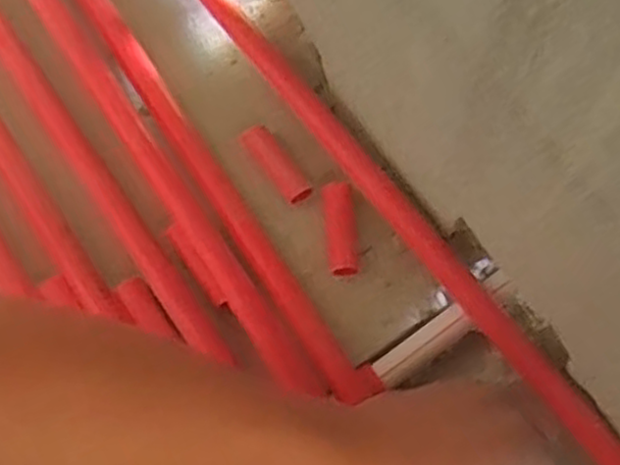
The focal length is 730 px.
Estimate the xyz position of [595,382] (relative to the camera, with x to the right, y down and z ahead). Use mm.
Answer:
(161, 85, 408)

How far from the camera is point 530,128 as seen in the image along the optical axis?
30.2 centimetres

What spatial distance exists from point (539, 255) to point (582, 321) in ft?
0.140

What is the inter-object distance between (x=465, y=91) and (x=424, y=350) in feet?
0.618

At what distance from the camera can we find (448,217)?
45.3 centimetres

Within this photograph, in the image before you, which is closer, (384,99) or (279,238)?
(384,99)

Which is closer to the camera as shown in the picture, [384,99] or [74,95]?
[384,99]

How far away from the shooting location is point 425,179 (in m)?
0.453

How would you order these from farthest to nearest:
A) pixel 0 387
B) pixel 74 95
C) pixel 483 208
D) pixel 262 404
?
pixel 74 95 → pixel 483 208 → pixel 262 404 → pixel 0 387

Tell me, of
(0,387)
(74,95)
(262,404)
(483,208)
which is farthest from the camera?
(74,95)

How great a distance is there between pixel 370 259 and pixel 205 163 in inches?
5.30

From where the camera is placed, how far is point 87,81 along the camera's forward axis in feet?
1.739

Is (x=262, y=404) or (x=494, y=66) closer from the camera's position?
(x=494, y=66)

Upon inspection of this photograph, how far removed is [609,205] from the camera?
283mm

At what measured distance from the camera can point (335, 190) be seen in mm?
493

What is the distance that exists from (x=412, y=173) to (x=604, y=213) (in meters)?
0.187

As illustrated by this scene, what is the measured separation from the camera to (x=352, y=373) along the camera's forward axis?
0.471 meters

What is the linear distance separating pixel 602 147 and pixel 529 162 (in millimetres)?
57

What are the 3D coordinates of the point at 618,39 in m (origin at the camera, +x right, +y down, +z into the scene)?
(0.095, -0.059, 0.222)

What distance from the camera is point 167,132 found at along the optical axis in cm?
52.4

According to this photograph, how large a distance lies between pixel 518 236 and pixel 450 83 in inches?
3.75

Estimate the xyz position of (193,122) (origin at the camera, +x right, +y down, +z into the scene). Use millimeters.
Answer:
(-83, -79, 531)

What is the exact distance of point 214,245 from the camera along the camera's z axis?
0.494 m
